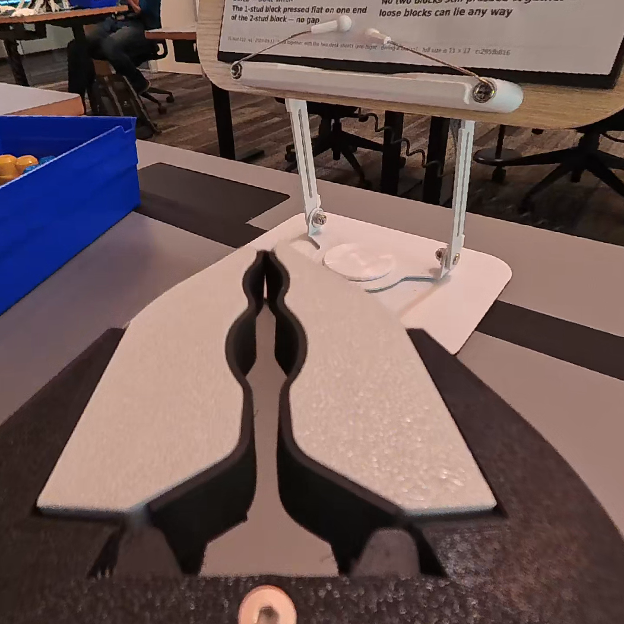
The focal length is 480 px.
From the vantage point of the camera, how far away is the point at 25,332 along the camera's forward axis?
1.196ft

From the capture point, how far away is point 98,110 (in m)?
3.103

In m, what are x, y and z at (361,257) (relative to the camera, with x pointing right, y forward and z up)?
(0.042, 0.430, 0.050)

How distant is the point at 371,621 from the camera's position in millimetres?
52

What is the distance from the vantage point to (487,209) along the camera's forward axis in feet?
7.155

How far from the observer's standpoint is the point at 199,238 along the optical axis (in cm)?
49.0

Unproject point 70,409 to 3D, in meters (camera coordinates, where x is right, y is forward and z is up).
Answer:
(-0.040, 0.075, -0.016)

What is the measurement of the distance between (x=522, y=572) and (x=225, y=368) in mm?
52

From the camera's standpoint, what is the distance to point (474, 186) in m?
2.392

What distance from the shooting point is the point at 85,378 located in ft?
0.267

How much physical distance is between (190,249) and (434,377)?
0.418 meters

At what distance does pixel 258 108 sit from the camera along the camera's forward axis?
3892 mm

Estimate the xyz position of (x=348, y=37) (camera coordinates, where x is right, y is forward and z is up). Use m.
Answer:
(0.023, 0.317, 0.187)

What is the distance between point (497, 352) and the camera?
34.8cm

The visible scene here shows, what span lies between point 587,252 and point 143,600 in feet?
1.614
